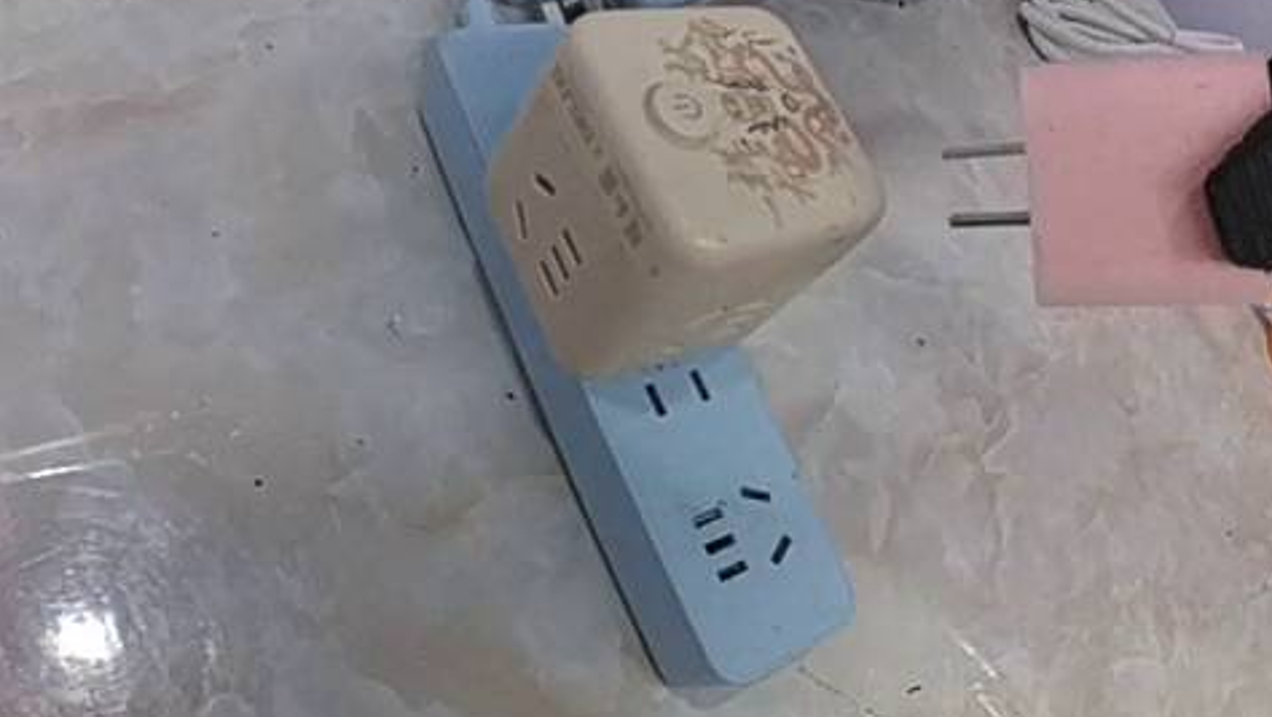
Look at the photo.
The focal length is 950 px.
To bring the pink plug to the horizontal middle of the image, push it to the left.
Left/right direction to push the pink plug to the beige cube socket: left.
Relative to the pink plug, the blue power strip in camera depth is farther.
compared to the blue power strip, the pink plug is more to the right in this shot.
